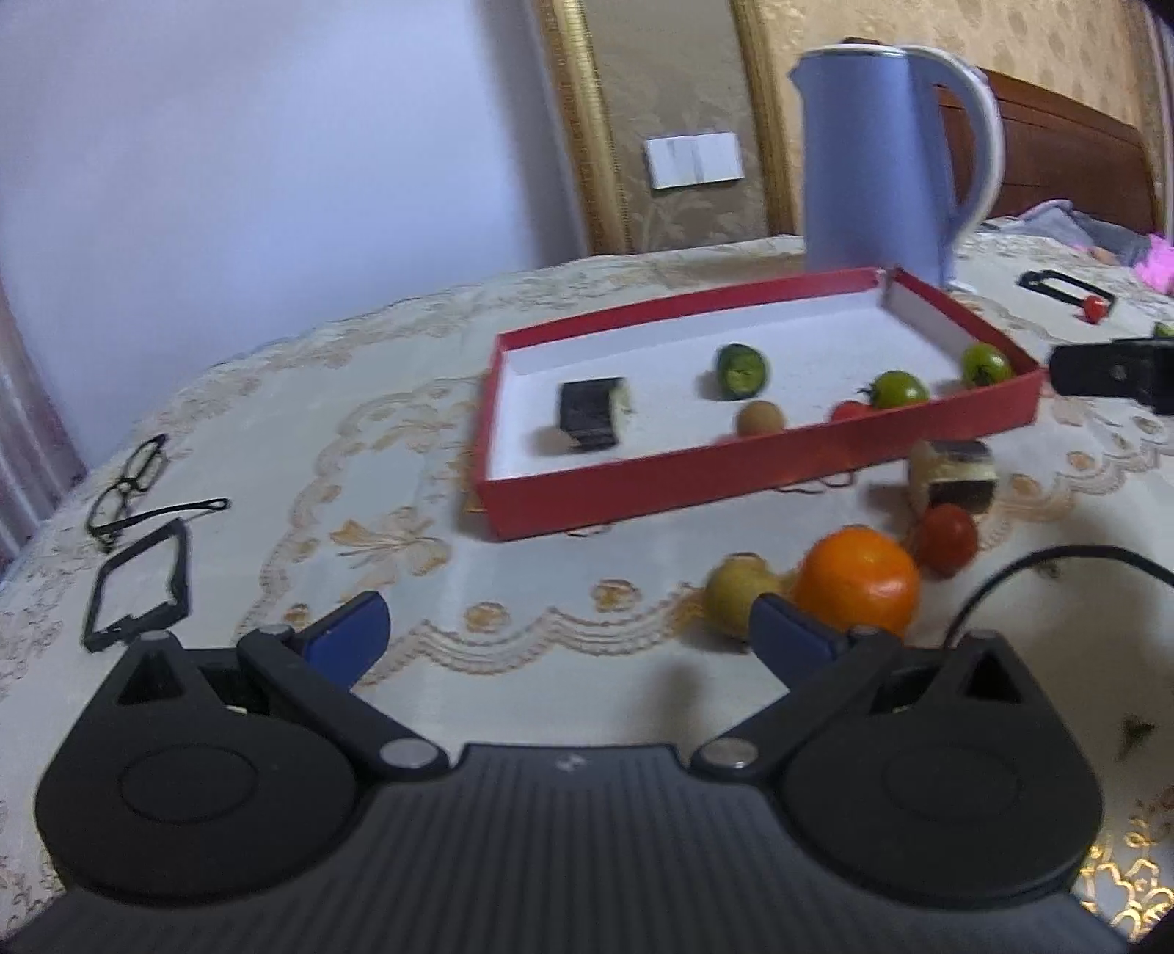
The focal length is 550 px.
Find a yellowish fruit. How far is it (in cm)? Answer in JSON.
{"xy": [742, 587], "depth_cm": 17.3}
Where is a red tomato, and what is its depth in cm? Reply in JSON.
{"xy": [946, 539], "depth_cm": 17.1}
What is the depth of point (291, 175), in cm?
78.0
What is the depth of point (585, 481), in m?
0.233
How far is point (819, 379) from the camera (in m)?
0.313
